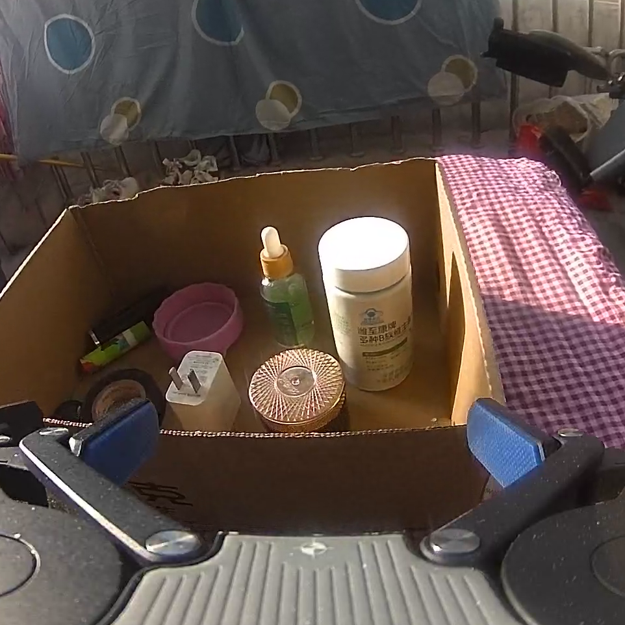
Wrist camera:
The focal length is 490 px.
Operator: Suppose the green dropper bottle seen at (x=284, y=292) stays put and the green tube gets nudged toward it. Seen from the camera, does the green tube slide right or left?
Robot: right
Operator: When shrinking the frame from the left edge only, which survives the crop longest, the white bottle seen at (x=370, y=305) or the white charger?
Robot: the white bottle
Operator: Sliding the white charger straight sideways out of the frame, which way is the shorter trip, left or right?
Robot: left
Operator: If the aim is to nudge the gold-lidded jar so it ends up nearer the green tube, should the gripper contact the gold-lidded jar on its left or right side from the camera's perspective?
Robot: right
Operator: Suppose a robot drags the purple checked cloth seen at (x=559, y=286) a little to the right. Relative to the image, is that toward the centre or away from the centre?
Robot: away from the centre
